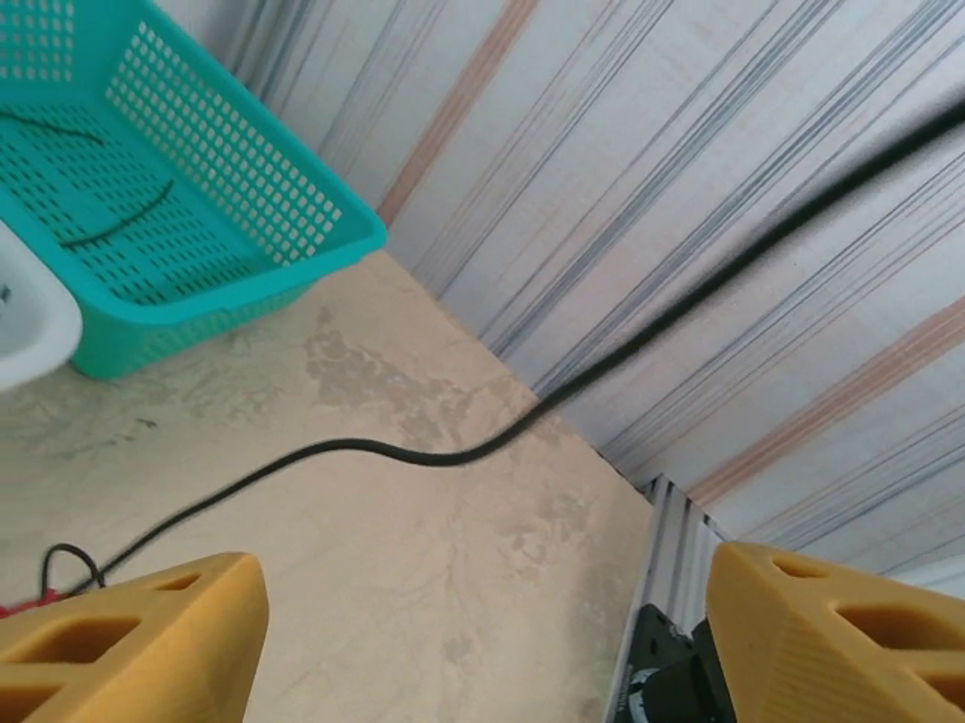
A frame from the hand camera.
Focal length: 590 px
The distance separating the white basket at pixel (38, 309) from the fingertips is 27.4 cm.
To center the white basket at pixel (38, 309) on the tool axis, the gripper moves 20.5 cm left and 2.6 cm down.
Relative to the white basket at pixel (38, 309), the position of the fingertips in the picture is lower.
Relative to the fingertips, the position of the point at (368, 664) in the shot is lower.
